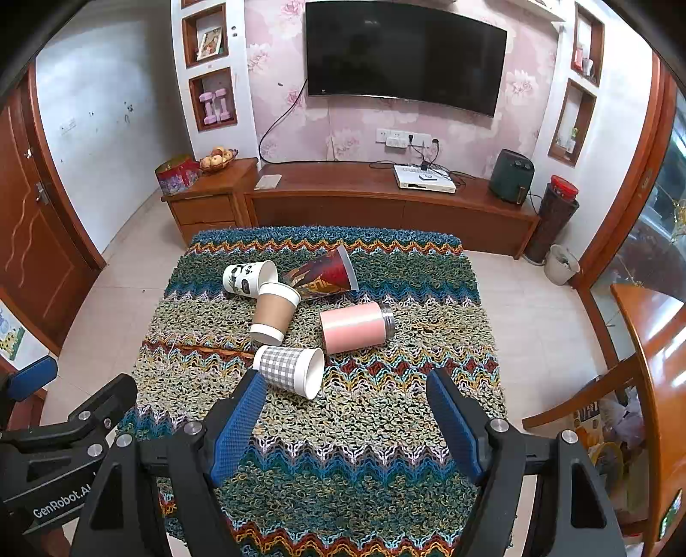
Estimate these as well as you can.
Query: Relative to the dark speaker, is the white panda cup located at column 249, row 277 closer to or farther from the camera?
Result: closer
Query: Direction check: does moving the white panda cup located at column 249, row 277 to the white box located at column 424, row 177 mean going left or right in the image?
Result: right
Query: Keeping the brown paper cup located at column 274, row 312 where it is, which way must the white box located at column 424, row 177 be moved to reach it, right or left?
Result: left
Query: Answer farther or closer: relative to the camera, which way must the brown paper cup located at column 274, row 312 move to reach the dark speaker?
Result: farther
Query: Is the pink tumbler narrow enough for a parallel gripper with a 3 cm stroke? (yes/no)
Result: no
Query: to bring the red printed cup located at column 323, row 274 to the white box located at column 424, row 177, closer to camera or farther from camera?
Result: farther
Query: Hey, how would you shift the grey checked paper cup located at column 291, row 371 so it ends up where the brown paper cup located at column 274, row 312 is? Use the camera's left/right, up/down and forward/back.
Result: left: 3.8 cm, up: 7.2 cm, forward: 5.9 cm
Query: The pink tumbler is staying where it is; to get the white box located at column 424, row 177 there, must it go farther from the camera or closer to it?
Result: closer
